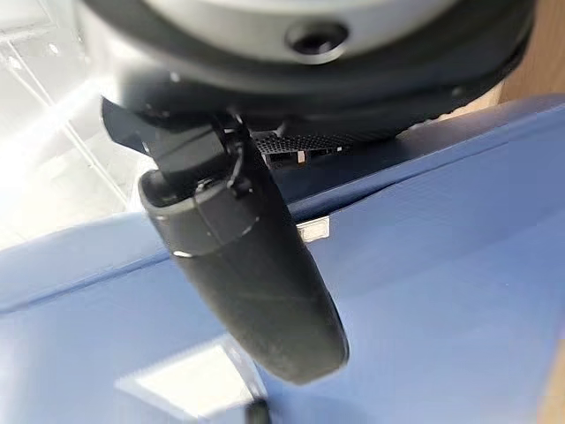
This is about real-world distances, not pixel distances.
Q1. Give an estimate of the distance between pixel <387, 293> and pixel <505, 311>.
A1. 7 centimeters.

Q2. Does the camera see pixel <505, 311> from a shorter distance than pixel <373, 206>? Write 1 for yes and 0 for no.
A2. 0

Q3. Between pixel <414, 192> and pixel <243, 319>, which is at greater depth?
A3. Pixel <414, 192>.

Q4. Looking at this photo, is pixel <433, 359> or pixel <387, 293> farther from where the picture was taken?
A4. Pixel <433, 359>.

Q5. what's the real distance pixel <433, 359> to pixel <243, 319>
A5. 12 centimeters.

